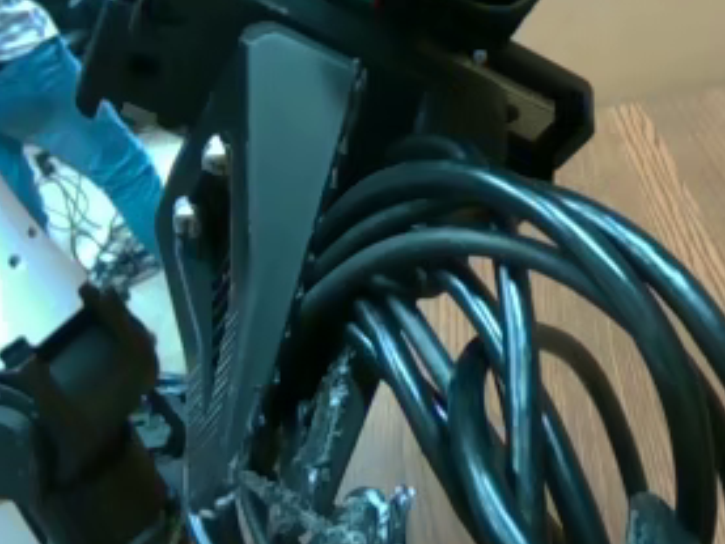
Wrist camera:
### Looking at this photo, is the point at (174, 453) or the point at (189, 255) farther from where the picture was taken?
Of the pair the point at (174, 453) and the point at (189, 255), the one farther out is the point at (174, 453).

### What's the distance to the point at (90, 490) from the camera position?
Relative to the camera, the point at (90, 490) sits at a depth of 0.464 m.

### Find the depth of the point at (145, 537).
The point at (145, 537) appears at a camera distance of 0.490 m.

